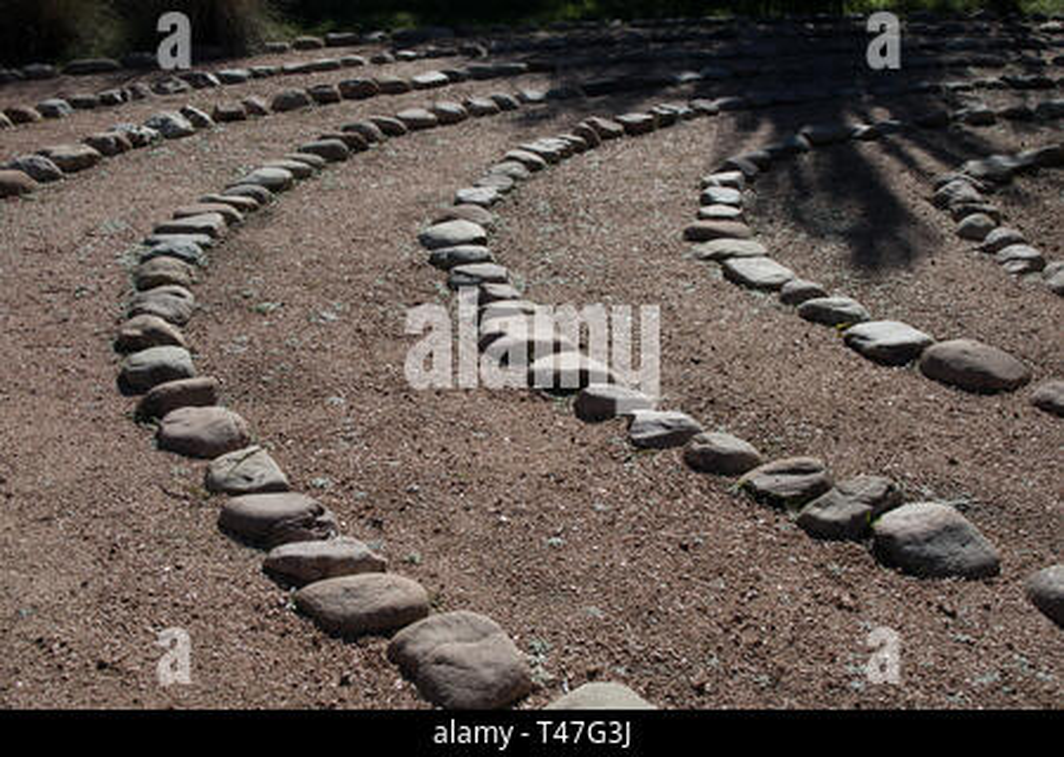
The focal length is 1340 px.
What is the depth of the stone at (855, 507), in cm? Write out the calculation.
Edge pixels: (812, 536), (892, 480)
Real size ≈ 28.5 cm
Size in pixels = √((892 − 812)² + (536 − 480)²) = 98 px
Distance from the camera = focal length × real size / size in pixels = 1340 × 28.5 / 98 = 389.7 cm
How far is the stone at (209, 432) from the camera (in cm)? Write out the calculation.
Edge pixels: (156, 434), (250, 431)
Real size ≈ 30.1 cm
Size in pixels = √((250 − 156)² + (434 − 431)²) = 94 px
Distance from the camera = focal length × real size / size in pixels = 1340 × 30.1 / 94 = 429.1 cm
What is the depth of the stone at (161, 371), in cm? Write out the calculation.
Edge pixels: (117, 378), (192, 356)
Real size ≈ 27.4 cm
Size in pixels = √((192 − 117)² + (378 − 356)²) = 78 px
Distance from the camera = focal length × real size / size in pixels = 1340 × 27.4 / 78 = 470.7 cm
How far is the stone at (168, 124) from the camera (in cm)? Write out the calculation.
Edge pixels: (145, 122), (196, 131)
Real size ≈ 30.3 cm
Size in pixels = √((196 − 145)² + (131 − 122)²) = 52 px
Distance from the camera = focal length × real size / size in pixels = 1340 × 30.3 / 52 = 780.8 cm
